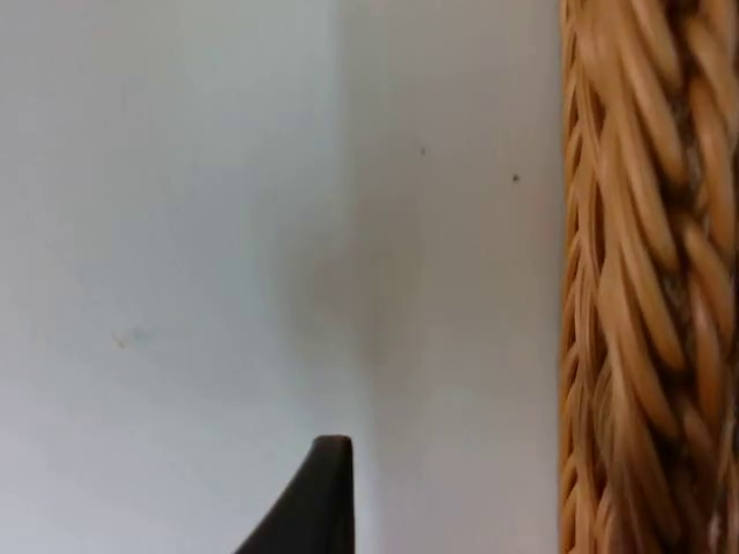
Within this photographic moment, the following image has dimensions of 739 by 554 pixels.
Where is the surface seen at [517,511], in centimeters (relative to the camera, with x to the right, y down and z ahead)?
(3.4, 5.3, 17.0)

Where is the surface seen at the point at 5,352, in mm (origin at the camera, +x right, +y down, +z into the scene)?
(-73, 13, 142)

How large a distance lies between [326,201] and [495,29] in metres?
0.05

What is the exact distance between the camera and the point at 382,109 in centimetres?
14.9

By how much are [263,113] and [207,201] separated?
2.1cm

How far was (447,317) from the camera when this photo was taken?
159 millimetres

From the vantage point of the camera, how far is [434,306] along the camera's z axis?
0.16 m

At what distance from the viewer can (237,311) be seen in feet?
0.49

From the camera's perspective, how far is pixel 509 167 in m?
0.16

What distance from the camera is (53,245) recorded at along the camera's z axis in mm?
141

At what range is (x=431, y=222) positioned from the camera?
0.507 ft

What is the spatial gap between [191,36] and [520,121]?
7.1 cm

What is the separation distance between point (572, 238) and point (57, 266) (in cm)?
10.6

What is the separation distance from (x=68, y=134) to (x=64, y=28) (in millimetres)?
20

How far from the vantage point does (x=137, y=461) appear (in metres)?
0.15

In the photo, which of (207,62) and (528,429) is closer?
(207,62)

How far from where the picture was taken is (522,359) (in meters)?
0.16

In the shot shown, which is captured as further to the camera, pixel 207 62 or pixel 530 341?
pixel 530 341

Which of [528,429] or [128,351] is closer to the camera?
[128,351]

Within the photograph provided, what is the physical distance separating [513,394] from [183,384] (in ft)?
0.24

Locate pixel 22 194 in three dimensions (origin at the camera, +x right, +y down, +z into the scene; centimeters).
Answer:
(-6.8, -1.8, 13.8)
